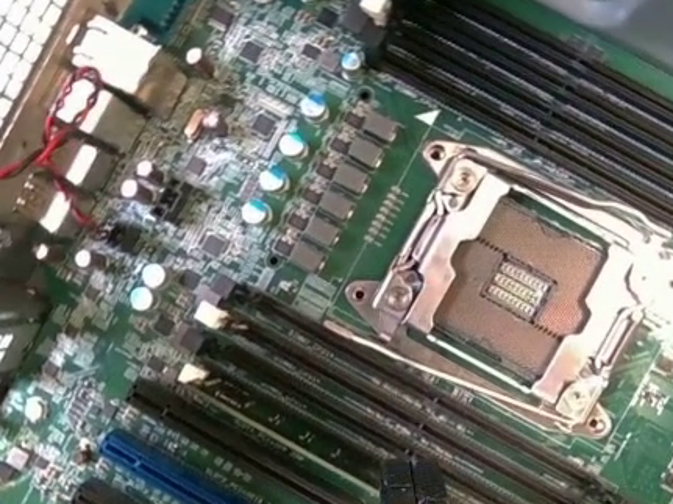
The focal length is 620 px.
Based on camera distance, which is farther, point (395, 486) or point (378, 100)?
point (378, 100)

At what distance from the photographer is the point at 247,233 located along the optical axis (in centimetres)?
22.0

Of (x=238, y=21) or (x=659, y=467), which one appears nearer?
(x=659, y=467)

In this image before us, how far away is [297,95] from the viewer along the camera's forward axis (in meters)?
0.22

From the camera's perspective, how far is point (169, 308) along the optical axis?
0.22m

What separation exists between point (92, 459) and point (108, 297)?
0.06 m

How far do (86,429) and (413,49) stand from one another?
0.581 feet

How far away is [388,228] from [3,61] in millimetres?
125

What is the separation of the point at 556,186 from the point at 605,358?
6.0cm

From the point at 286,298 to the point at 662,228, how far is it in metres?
0.13

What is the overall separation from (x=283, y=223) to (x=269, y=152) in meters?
0.03

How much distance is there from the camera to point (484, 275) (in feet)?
0.69

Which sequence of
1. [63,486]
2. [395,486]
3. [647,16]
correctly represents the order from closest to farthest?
[395,486] < [647,16] < [63,486]

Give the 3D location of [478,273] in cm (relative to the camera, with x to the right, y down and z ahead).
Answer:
(4.9, 0.8, 20.9)

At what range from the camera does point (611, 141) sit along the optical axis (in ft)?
0.68

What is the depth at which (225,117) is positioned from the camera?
225mm

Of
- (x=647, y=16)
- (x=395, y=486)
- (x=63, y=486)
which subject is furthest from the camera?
(x=63, y=486)

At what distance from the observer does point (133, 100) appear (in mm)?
207

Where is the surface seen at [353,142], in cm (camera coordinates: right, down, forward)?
(0.6, -3.7, 21.2)

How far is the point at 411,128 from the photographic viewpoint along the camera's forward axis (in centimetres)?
21.8

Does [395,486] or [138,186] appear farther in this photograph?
[138,186]

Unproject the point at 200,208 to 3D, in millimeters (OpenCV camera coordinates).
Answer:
(-48, -15, 223)

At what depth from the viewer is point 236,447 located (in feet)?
0.67
